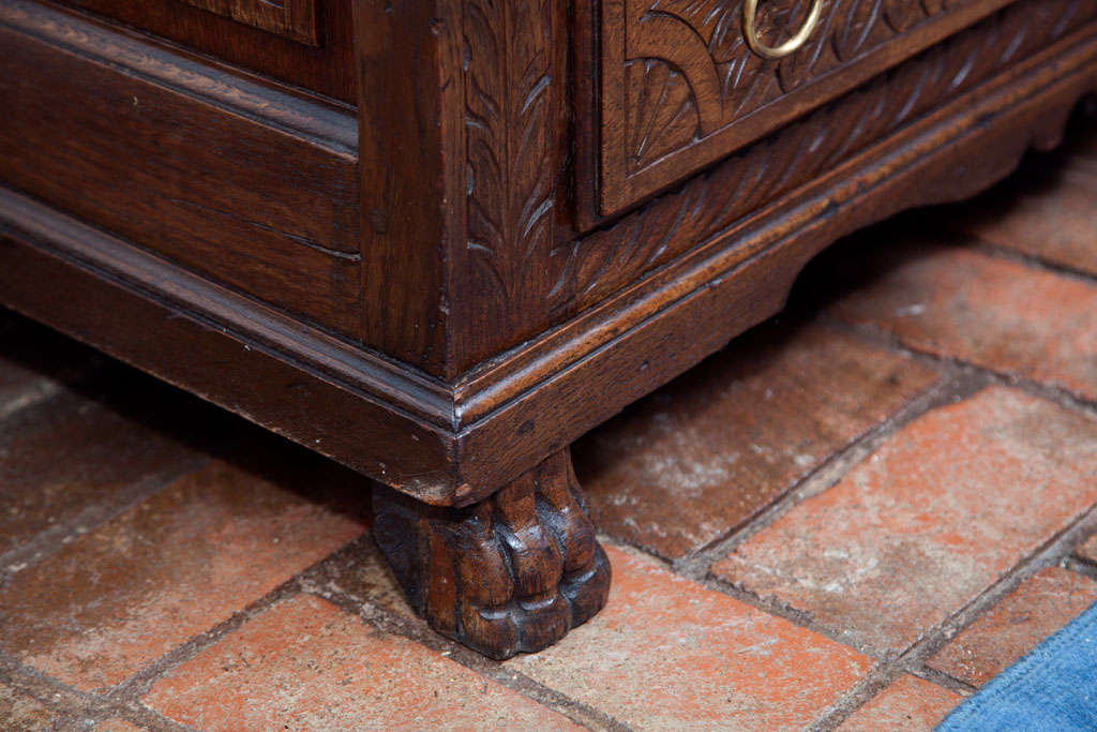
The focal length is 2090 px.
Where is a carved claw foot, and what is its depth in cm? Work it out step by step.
Location: (498, 562)
Edges: (384, 553), (607, 568)
Span in the image = √((607 − 384)² + (568 − 553)²) = 224 px
Actual span ≈ 10.0 cm
Distance from the camera = focal length × actual span ÷ span in the image = 2090 × 10.0 ÷ 224 = 93.3 cm
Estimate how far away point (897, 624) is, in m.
0.960
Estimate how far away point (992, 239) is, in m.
1.284
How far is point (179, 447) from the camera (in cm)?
109.1
